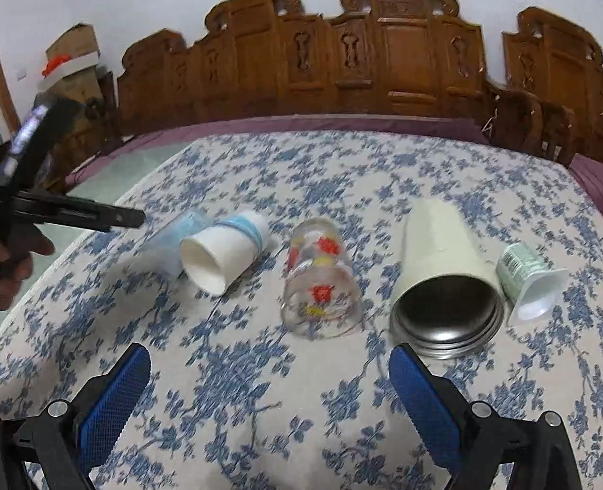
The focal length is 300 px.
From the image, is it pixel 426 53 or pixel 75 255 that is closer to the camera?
pixel 75 255

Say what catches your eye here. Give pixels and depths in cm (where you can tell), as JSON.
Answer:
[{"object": "printed glass", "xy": [319, 282]}, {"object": "carved wooden bench", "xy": [367, 62], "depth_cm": 108.0}, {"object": "clear plastic cup", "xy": [171, 239]}, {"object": "small white cup", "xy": [530, 277]}, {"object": "flowered tablecloth", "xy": [252, 421], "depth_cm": 19.2}, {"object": "cream metal tumbler", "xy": [444, 268], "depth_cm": 17.4}]

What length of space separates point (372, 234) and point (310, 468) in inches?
10.39

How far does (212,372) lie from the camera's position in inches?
8.99

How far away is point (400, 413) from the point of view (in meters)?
0.18

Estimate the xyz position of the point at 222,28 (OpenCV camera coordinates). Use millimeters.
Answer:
(-363, -1123, 1175)

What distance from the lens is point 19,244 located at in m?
0.14

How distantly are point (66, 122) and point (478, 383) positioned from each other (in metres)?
0.39

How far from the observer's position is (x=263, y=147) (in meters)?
0.63

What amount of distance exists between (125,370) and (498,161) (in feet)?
2.17

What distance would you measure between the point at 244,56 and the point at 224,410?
4.908ft

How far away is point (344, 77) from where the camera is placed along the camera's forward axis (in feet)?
3.75

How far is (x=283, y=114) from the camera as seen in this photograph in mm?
1306

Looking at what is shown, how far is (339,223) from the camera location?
374 mm

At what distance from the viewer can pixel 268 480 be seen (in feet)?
0.51

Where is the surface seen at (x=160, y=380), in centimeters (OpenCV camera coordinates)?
(-12.5, 12.1, 22.2)

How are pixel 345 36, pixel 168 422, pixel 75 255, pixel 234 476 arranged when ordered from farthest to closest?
pixel 345 36
pixel 75 255
pixel 168 422
pixel 234 476

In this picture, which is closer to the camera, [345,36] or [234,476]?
[234,476]
